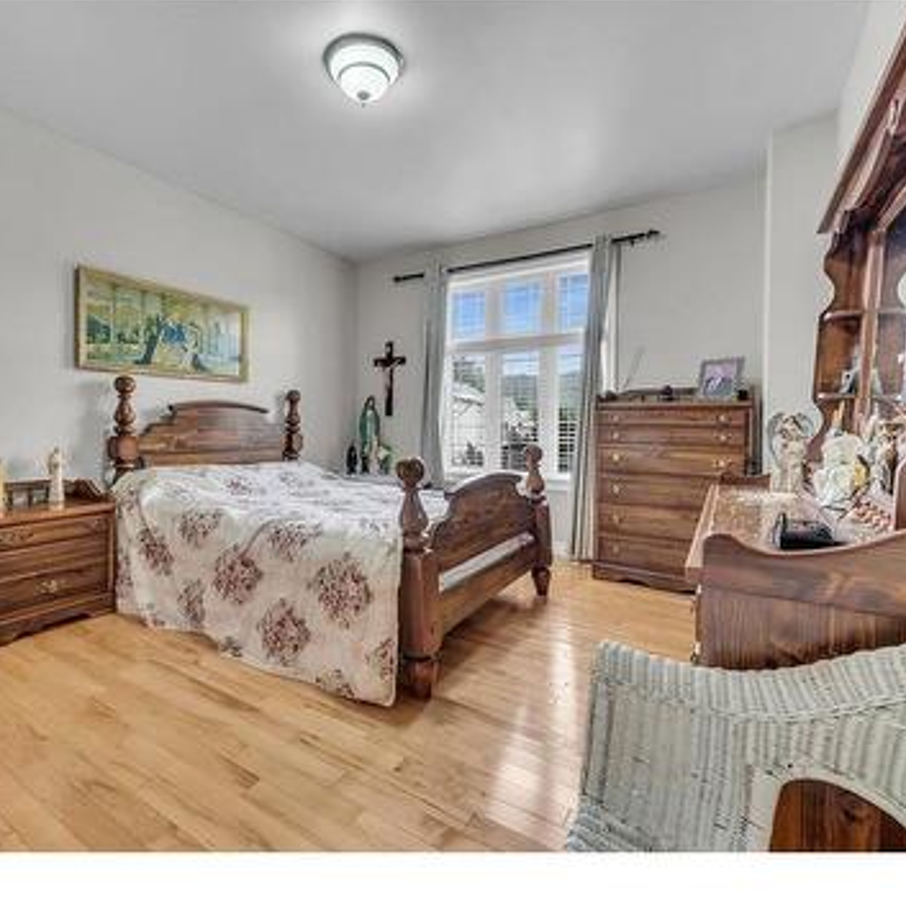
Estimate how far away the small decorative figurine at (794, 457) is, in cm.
200.8
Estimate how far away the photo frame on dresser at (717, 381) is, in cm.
343.8
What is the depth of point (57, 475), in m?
2.828
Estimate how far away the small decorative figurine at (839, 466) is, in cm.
134.8
